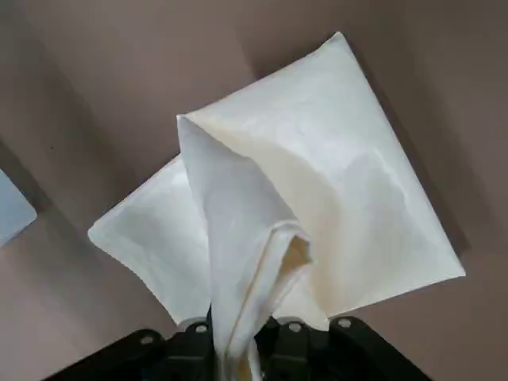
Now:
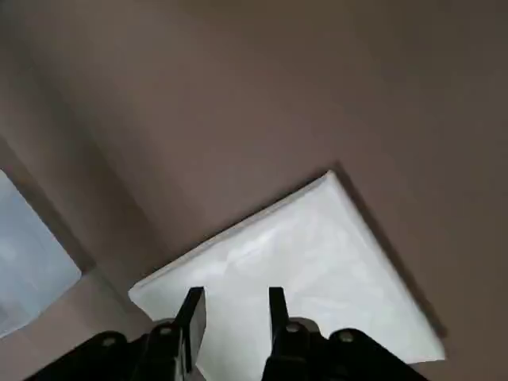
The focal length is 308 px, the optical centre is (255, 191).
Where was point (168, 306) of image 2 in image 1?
[137, 245]
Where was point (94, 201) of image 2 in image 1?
[44, 118]
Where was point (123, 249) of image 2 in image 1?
[82, 179]
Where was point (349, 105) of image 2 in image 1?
out of view
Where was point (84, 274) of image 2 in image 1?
[40, 213]
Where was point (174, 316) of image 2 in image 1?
[145, 257]
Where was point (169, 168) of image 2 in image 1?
[129, 62]
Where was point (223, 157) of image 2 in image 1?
[193, 38]
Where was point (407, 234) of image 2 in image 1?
[422, 120]
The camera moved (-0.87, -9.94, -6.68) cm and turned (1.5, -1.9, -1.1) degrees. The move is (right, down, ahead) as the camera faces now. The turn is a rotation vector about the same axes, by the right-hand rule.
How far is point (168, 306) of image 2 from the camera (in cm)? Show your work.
Same point in image 1: (137, 245)
Lens distortion: small
Without the rotation = (137, 245) rotated by (-1.5, 1.9, 1.1) degrees = (147, 250)
Shift in y = 250 - 306 = -56 px
Pixels from centre = 250 - 191 = 59 px
Depth = (focal length × move down - pixels from centre × move ahead) / shift = (308 × (-9.94) - 59 × (-6.68)) / (-56) = (-3061.52 - (-394.12)) / (-56) = -2667.4 / (-56) = 47.6 cm
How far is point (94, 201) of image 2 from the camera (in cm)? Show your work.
Same point in image 1: (44, 118)
Lens distortion: small
Without the rotation = (44, 118) rotated by (-1.5, 1.9, 1.1) degrees = (61, 124)
Shift in y = 124 - 201 = -77 px
Pixels from centre = 124 - 191 = -67 px
Depth = (focal length × move down - pixels from centre × move ahead) / shift = (308 × (-9.94) - (-67) × (-6.68)) / (-77) = (-3061.52 - 447.56) / (-77) = -3509.08 / (-77) = 45.6 cm
